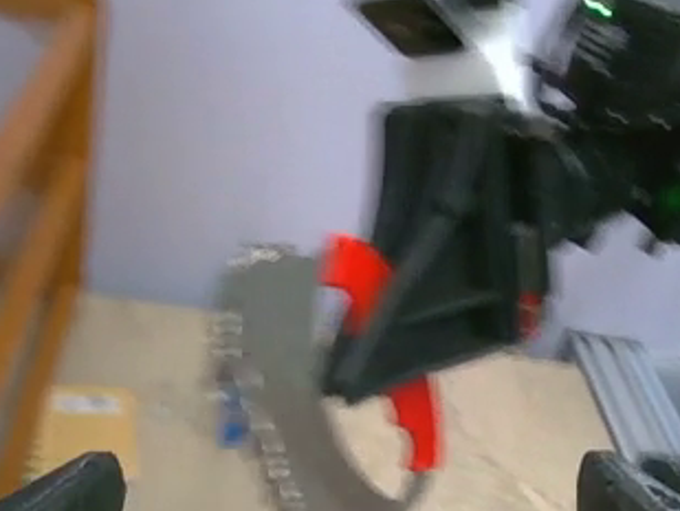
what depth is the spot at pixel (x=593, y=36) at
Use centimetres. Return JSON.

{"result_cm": 37.3}

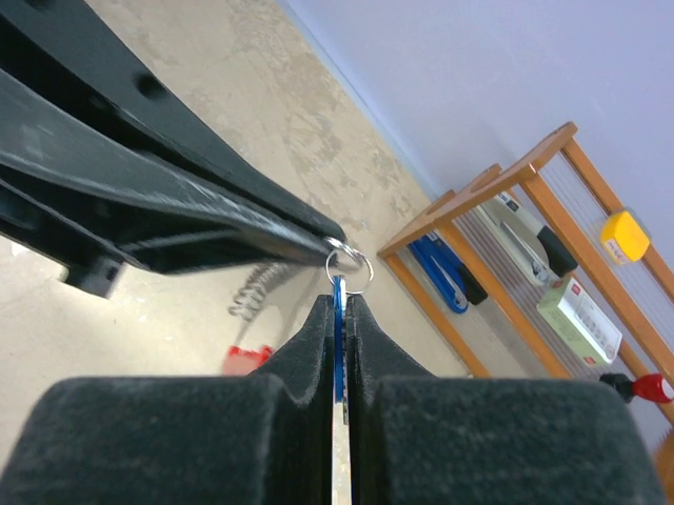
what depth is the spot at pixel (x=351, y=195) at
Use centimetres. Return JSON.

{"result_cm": 65.6}

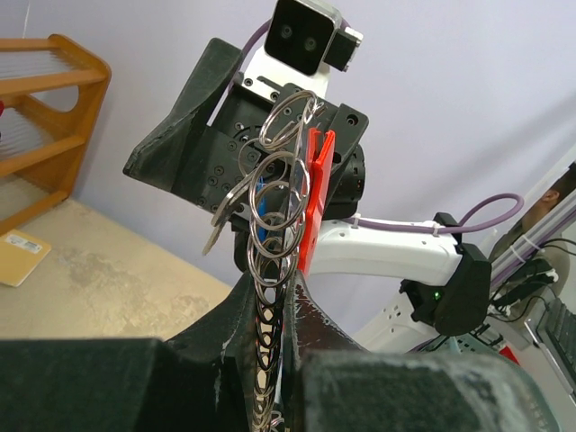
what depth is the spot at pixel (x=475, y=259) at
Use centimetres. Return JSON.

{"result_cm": 37.6}

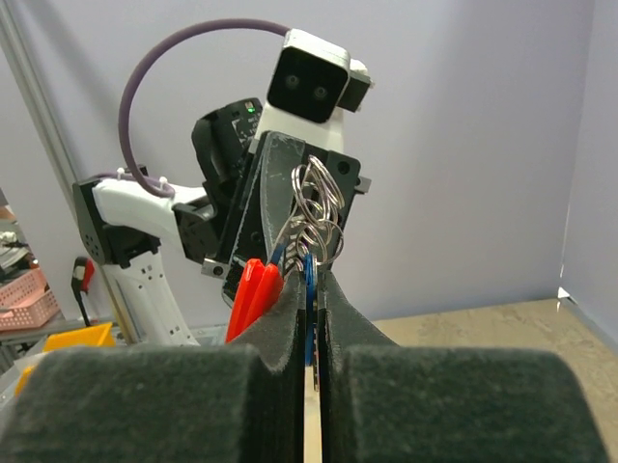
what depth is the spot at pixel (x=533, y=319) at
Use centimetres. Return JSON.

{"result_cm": 79.4}

